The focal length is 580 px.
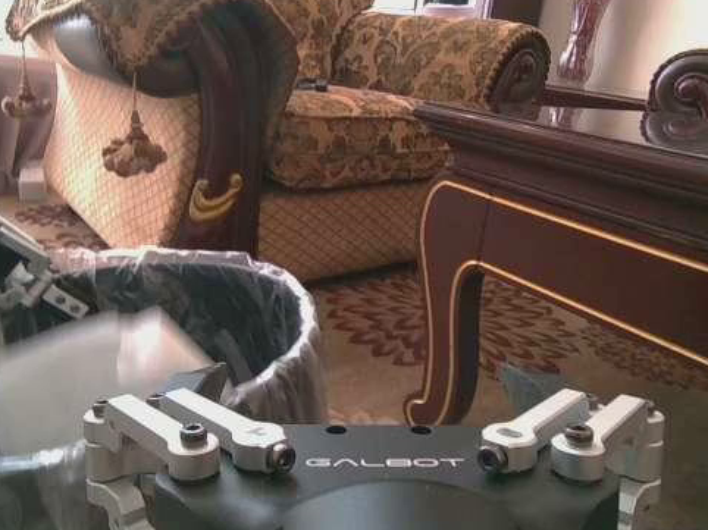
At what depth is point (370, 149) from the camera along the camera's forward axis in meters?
1.225

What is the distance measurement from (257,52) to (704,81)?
1276 mm

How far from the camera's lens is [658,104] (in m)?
1.683

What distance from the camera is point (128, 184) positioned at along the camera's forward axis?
1178 mm

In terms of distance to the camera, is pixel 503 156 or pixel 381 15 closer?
pixel 503 156

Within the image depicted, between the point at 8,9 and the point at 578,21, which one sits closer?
the point at 8,9

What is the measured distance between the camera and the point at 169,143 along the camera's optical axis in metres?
1.046

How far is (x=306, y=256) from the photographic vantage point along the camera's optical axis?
129.5 centimetres

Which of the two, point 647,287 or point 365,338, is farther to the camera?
point 365,338

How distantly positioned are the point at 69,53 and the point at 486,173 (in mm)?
776

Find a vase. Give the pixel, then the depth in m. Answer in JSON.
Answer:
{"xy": [579, 34], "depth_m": 2.542}

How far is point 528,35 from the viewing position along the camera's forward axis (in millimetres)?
1474

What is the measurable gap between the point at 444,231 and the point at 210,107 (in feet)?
1.586

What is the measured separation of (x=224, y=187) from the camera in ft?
3.517

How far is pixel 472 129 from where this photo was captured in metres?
0.718

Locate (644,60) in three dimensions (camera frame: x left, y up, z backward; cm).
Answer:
(-128.4, 90.7, -253.7)

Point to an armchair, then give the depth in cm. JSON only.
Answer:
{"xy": [213, 78], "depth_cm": 96.1}

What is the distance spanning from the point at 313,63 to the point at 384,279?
679 mm

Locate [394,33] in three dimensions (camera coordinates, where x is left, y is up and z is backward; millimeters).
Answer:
(-118, 689, -1679)
